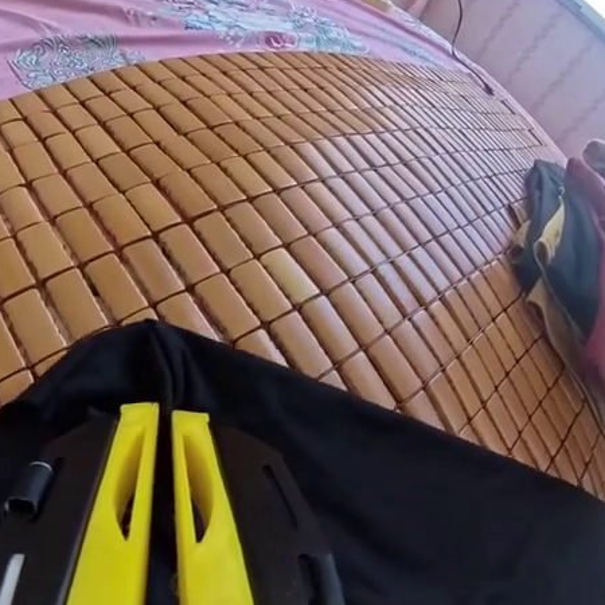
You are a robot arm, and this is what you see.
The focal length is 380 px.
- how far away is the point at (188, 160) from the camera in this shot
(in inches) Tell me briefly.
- Depth: 12.6 inches.
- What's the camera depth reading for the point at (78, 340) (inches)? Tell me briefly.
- 8.0 inches.
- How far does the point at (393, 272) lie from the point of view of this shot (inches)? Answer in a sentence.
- It's about 13.7 inches away.
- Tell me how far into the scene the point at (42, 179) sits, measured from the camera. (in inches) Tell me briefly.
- 10.0 inches.
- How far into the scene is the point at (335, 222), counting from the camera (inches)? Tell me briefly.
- Maybe 13.7 inches.
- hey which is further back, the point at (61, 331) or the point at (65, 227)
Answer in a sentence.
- The point at (65, 227) is further.
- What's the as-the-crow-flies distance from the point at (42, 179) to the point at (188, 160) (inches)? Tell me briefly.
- About 4.9 inches apart.
